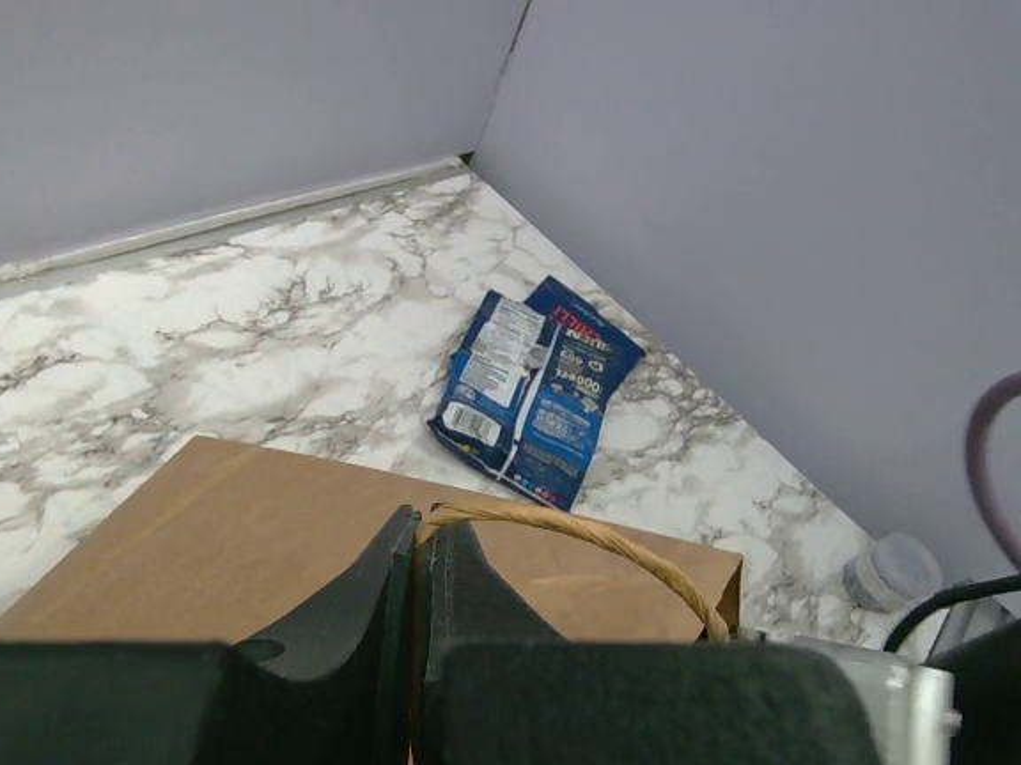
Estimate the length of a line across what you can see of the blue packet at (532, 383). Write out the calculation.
True size ≈ 14.4 cm
Opposite edges: (457, 348), (602, 416)
Apparent size = sqrt((602 - 457)^2 + (416 - 348)^2) = 160 px
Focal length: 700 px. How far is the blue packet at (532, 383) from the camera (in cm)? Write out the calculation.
Depth = focal length * true size / apparent size = 700 * 14.4 / 160 = 63.0 cm
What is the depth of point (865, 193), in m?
0.613
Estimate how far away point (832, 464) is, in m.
0.727
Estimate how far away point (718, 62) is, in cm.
65.3
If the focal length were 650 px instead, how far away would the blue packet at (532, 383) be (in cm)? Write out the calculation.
Depth = focal length * true size / apparent size = 650 * 14.4 / 160 = 58.5 cm
